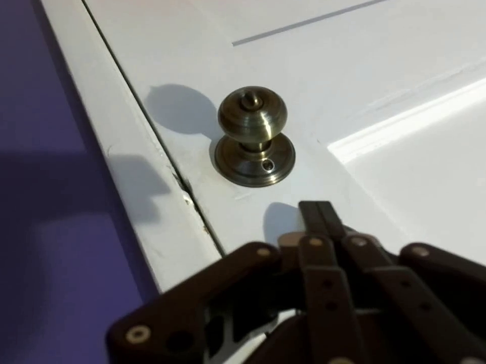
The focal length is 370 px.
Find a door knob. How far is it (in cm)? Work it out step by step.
Location: (254, 149)
Edge pixels: (254, 86), (254, 186)
Apparent size = 186 - 86 = 100 px
True size: about 7.8 cm
Distance = focal length * true size / apparent size = 370 * 7.8 / 100 = 28.9 cm
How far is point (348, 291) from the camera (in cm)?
9.4
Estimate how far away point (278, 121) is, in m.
0.273
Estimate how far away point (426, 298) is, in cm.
9.1
